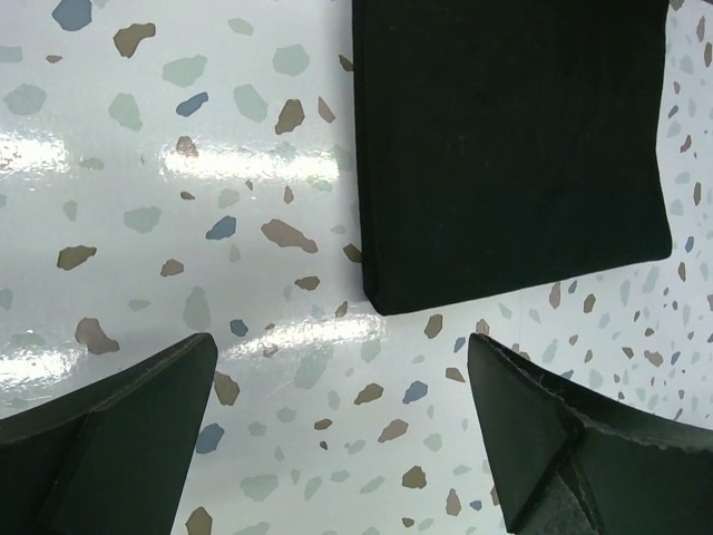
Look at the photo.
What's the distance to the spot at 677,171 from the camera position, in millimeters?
369 mm
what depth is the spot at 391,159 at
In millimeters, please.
238 mm
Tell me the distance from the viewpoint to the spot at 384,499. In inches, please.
10.4 in
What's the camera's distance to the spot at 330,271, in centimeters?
23.4 cm
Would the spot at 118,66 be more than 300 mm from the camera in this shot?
No
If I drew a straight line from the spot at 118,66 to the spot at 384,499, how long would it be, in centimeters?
26.8 cm
